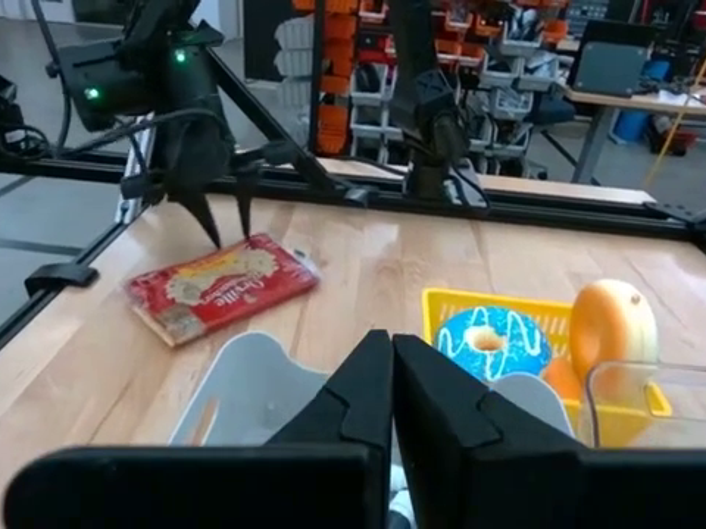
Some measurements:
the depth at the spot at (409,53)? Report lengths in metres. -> It's 0.536 m away.
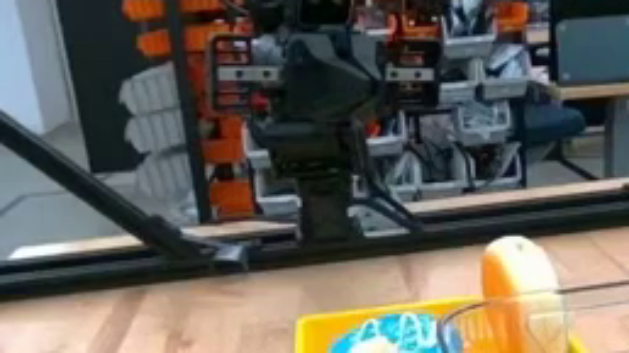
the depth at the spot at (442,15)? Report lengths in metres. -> It's 2.228 m away.
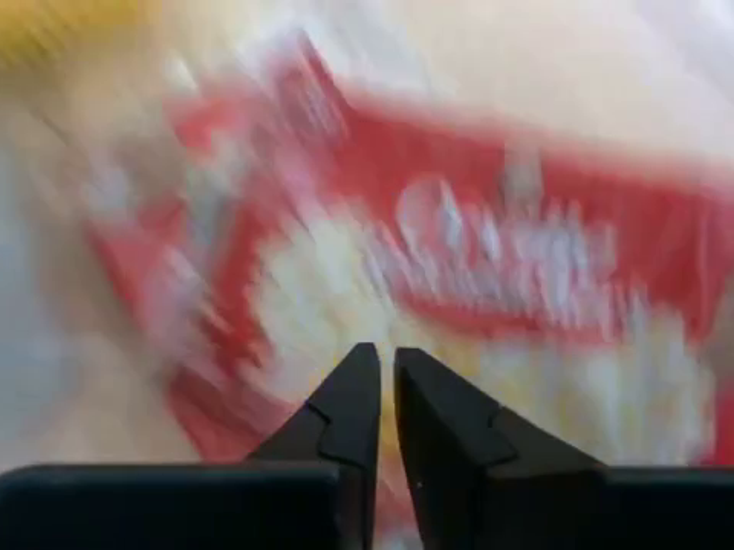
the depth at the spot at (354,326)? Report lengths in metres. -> It's 0.157 m away.
